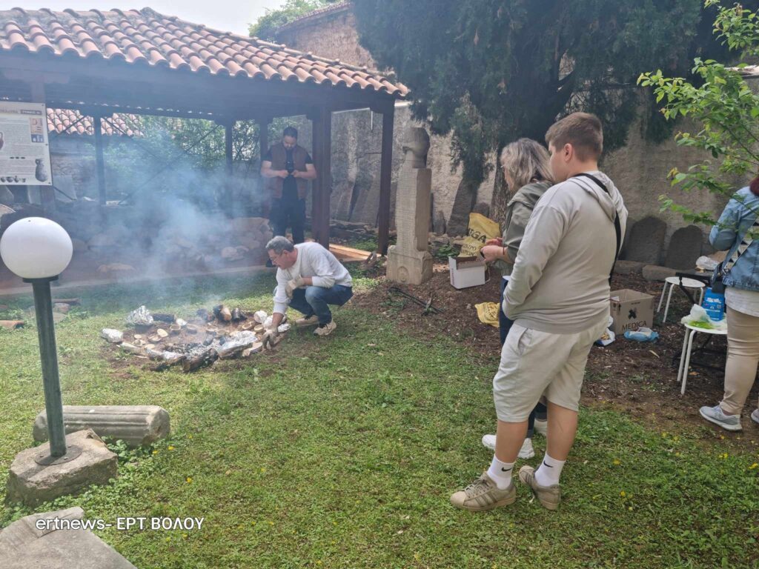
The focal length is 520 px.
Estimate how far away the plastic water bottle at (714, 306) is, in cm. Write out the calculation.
Edges: (712, 287), (712, 320)
Real size ≈ 28.9 cm
Apparent size = 320 − 287 = 33 px
Depth = focal length × real size / apparent size = 520 × 28.9 / 33 = 455.4 cm
